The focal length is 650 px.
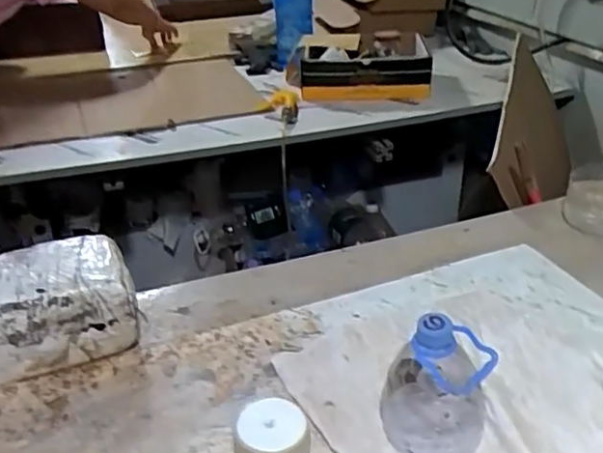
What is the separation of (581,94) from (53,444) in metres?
1.426

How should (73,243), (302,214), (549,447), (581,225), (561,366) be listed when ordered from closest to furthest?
(549,447)
(561,366)
(73,243)
(581,225)
(302,214)

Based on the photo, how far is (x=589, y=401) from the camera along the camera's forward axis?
2.065 feet

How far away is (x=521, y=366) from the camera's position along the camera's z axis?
69.2cm

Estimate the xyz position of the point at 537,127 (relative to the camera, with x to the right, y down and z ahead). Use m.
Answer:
(0.505, -0.210, 1.381)

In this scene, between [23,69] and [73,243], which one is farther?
[23,69]

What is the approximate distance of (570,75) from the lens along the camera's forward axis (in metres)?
1.586

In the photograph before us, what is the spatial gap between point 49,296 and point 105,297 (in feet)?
0.187

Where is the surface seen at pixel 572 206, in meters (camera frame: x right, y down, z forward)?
(0.419, -0.031, 0.996)

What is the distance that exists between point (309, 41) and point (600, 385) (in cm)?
139.8

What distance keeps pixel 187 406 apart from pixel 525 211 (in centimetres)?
64.0

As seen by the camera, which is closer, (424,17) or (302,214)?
(302,214)

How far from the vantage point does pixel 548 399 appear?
64.7 centimetres

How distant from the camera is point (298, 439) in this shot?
32.8cm

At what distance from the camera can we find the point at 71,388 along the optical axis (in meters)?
0.698

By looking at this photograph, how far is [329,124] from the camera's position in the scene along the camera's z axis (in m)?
1.500

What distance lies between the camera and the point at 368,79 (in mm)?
1645

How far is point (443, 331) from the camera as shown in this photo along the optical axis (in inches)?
22.31

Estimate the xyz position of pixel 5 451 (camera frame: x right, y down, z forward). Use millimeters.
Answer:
(-285, 216, 624)

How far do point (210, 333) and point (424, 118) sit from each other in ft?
3.192

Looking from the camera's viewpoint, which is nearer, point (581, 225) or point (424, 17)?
point (581, 225)

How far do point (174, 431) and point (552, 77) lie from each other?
4.447ft

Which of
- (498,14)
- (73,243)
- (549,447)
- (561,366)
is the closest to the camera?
(549,447)
